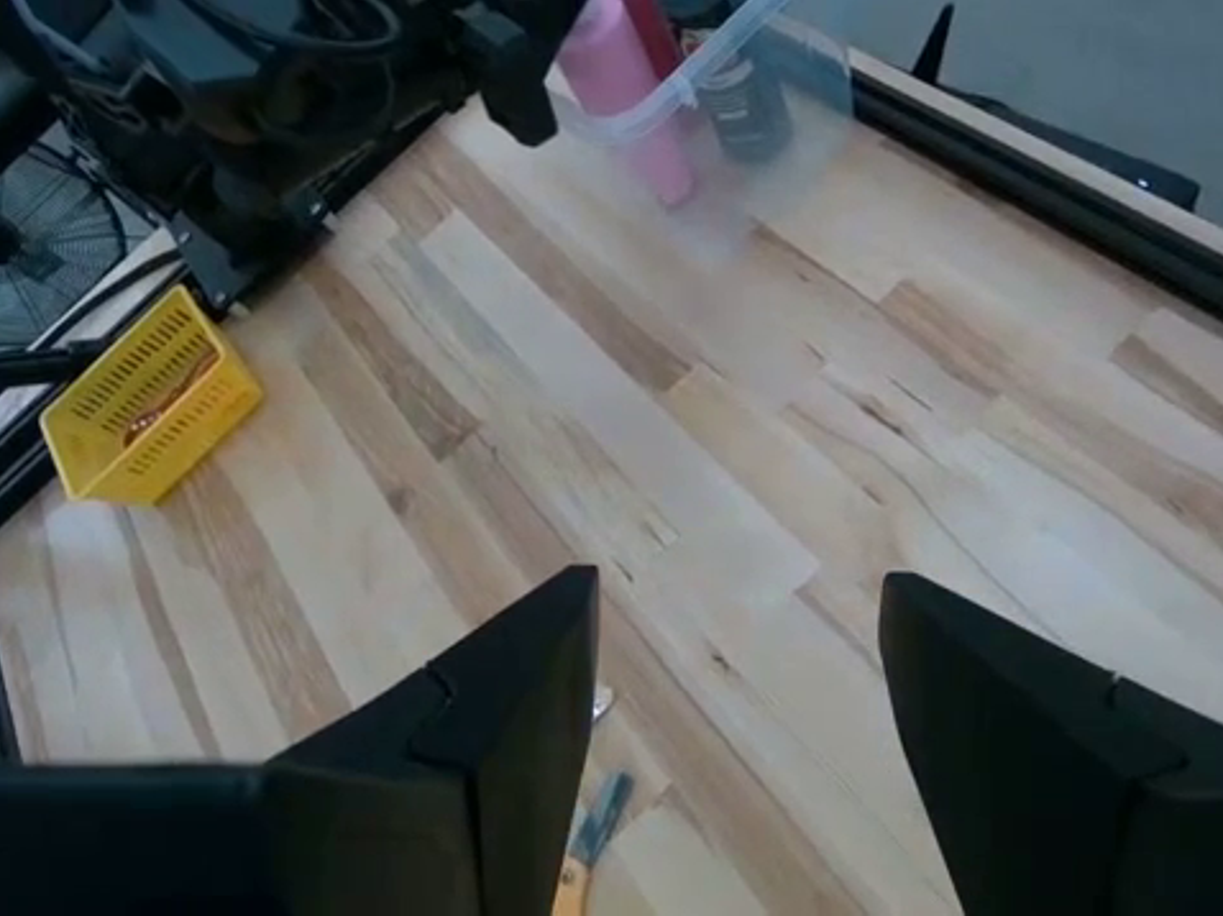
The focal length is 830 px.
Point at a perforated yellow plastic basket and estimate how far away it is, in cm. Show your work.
Pixel: (142, 441)
Edge pixels: (67, 491), (220, 338)
Size in the image = sqrt((220 - 67)**2 + (491 - 338)**2) = 216 px
Actual size ~ 16.6 cm
Depth = focal length * actual size / size in the image = 830 * 16.6 / 216 = 63.8 cm
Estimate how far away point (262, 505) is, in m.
0.601
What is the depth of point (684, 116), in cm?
42.5
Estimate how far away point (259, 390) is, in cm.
64.3
